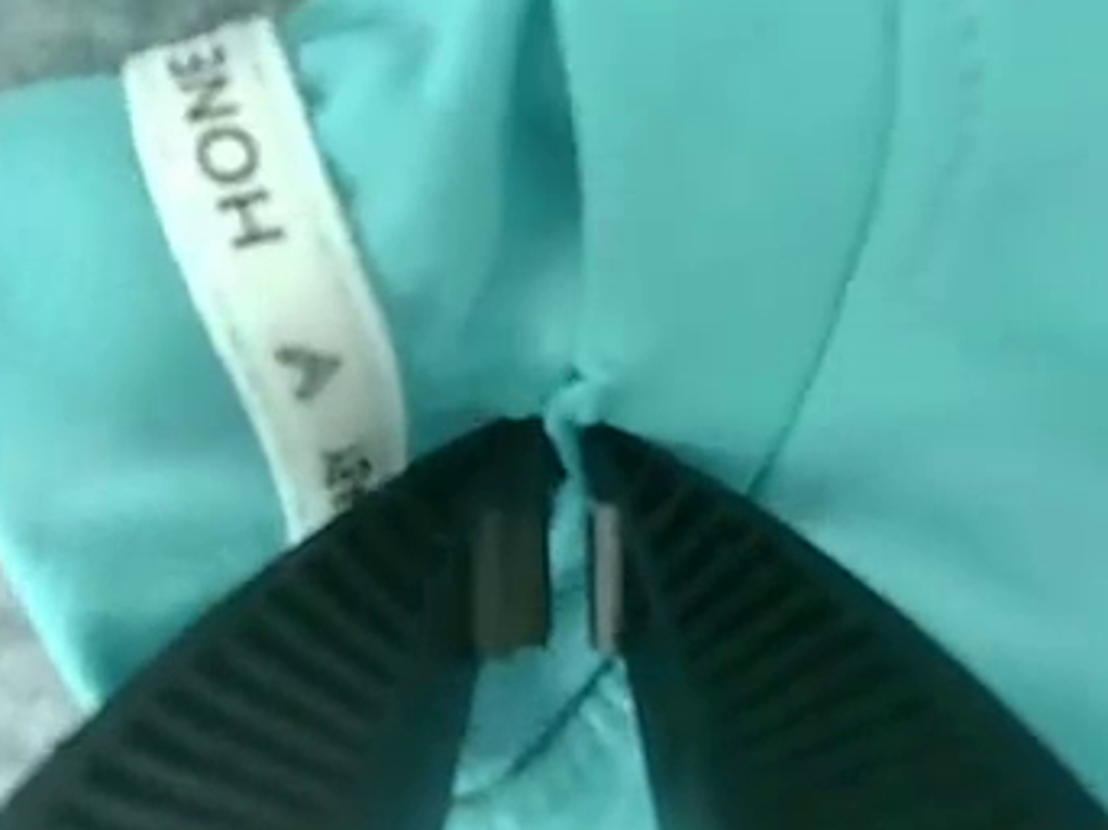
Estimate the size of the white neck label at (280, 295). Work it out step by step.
Actual span ≈ 3.6 cm
Opposite edges: (186, 38), (355, 496)
Span in pixels = √((355 − 186)² + (496 − 38)²) = 488 px
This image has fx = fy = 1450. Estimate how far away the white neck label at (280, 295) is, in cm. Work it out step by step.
Depth = focal length × actual span / span in pixels = 1450 × 3.6 / 488 = 10.7 cm
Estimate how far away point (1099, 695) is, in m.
0.124
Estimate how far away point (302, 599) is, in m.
0.103
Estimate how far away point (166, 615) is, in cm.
11.0
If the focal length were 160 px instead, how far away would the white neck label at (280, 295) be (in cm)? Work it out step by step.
Depth = focal length × actual span / span in pixels = 160 × 3.6 / 488 = 1.2 cm
